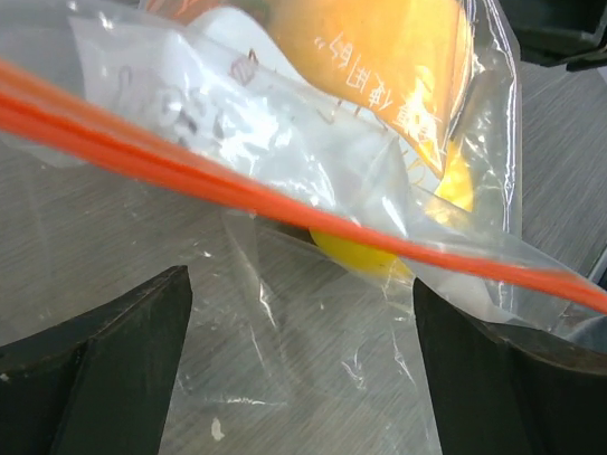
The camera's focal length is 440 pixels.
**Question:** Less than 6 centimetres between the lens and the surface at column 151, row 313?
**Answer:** No

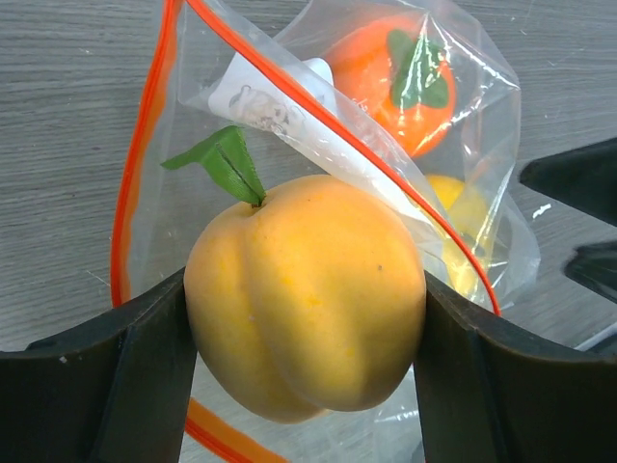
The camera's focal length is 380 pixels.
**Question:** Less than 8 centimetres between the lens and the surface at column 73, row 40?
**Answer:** No

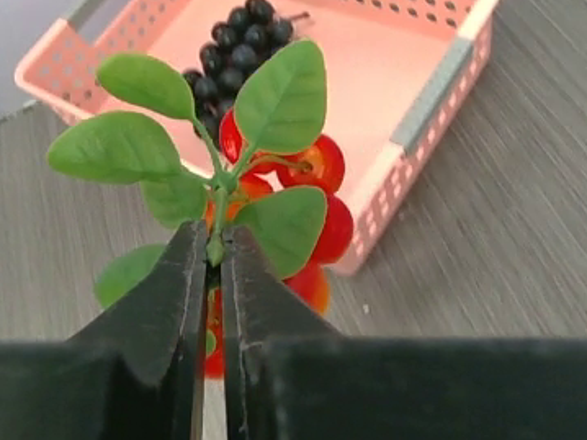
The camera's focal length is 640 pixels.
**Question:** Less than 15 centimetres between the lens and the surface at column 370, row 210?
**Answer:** No

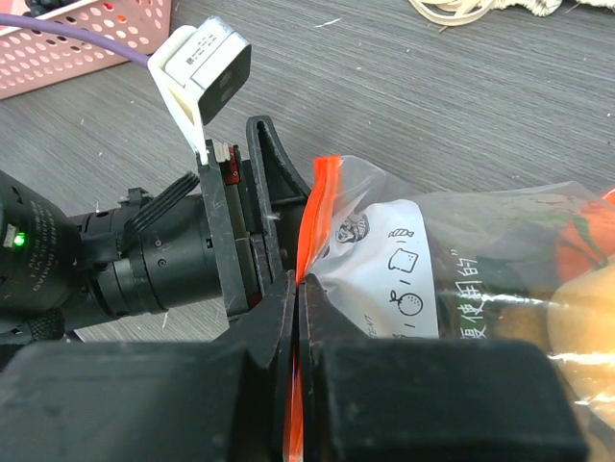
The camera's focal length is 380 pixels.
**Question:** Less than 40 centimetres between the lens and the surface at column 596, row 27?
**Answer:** Yes

